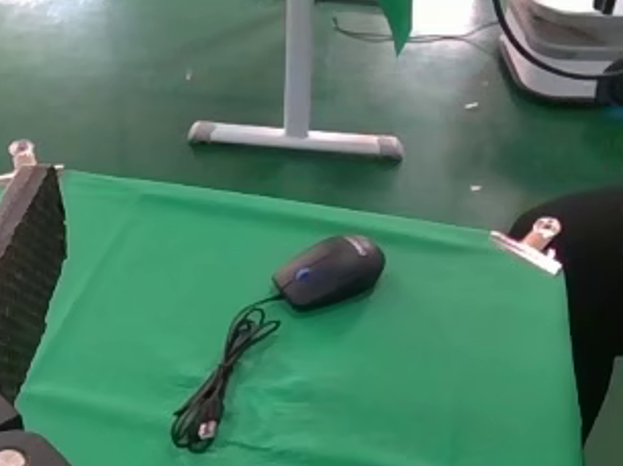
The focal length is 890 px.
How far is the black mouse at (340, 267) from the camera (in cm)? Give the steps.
Physical size ≈ 10.5 cm
Edges: (276, 293), (381, 251)
Apparent size = sqrt((381 - 276)^2 + (293 - 251)^2) = 113 px
Distance = focal length * physical size / apparent size = 890 * 10.5 / 113 = 82.7 cm
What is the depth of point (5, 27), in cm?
317.8
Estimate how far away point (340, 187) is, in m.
2.457
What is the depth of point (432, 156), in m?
2.586
